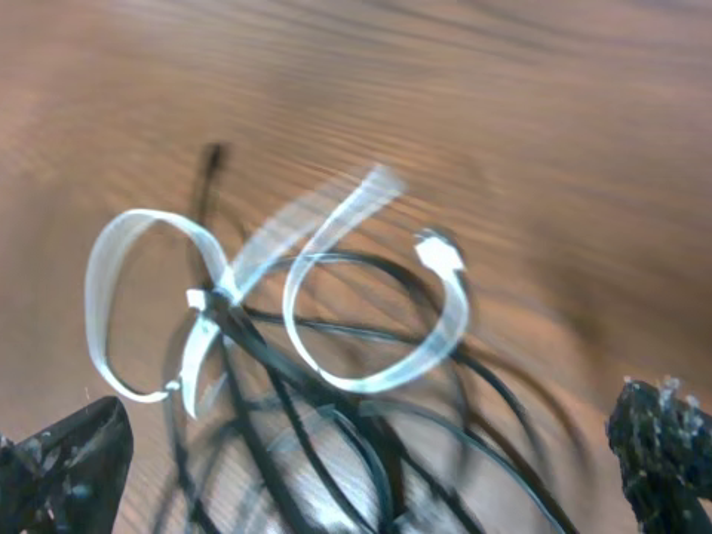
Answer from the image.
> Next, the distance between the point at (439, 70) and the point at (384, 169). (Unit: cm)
About 7.5 cm apart.
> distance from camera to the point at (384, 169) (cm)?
I'd estimate 29.6 cm.
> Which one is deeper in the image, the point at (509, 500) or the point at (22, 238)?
The point at (22, 238) is farther.
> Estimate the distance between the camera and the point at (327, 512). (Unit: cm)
I'd estimate 23.9 cm.
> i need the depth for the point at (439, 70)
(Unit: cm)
30.5 cm or so.
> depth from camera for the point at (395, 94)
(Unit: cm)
Around 31.3 cm.
